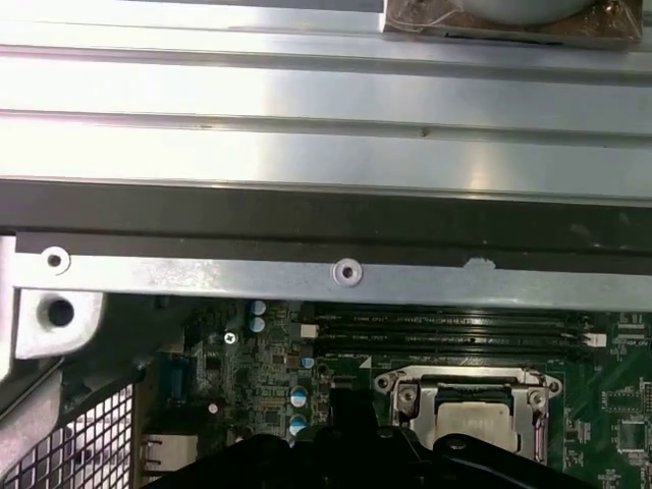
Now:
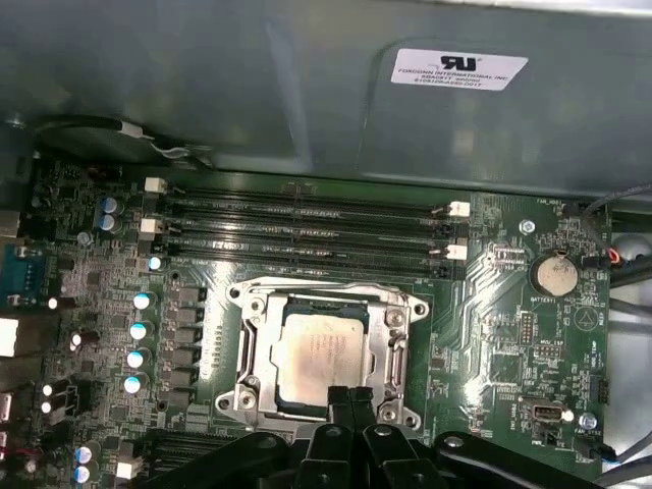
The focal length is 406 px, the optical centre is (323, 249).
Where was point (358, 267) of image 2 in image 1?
[495, 351]
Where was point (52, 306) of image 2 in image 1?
[212, 411]
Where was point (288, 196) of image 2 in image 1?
hidden
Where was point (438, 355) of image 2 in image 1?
[572, 427]
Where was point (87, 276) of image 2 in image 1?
[235, 375]
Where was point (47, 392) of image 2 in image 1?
out of view
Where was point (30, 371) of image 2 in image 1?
hidden
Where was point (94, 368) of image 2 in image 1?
hidden
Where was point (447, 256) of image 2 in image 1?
[586, 342]
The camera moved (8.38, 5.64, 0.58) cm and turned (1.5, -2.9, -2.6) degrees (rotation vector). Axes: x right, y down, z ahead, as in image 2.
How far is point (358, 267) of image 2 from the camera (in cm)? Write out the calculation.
In image 1: (495, 351)
Lens distortion: small
Corrected for the turn = (495, 351) rotated by (-1.5, 2.9, 2.6) degrees = (516, 373)
Parallax in x = 516 - 358 = 158 px
Pixels from centre = 516 - 323 = 193 px
Depth = (focal length * move right - pixels from centre * move ahead) / parallax = (406 * 8.38 - 193 * 0.58) / 158 = (3402.28 - 111.94) / 158 = 3290.34 / 158 = 20.8 cm
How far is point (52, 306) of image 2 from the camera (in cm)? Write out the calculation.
In image 1: (212, 411)
Lens distortion: small
Corrected for the turn = (212, 411) rotated by (-1.5, 2.9, 2.6) degrees = (225, 417)
Parallax in x = 225 - 52 = 173 px
Pixels from centre = 225 - 323 = -98 px
Depth = (focal length * move right - pixels from centre * move ahead) / parallax = (406 * 8.38 - (-98) * 0.58) / 173 = (3402.28 - (-56.84)) / 173 = 3459.12 / 173 = 20.0 cm
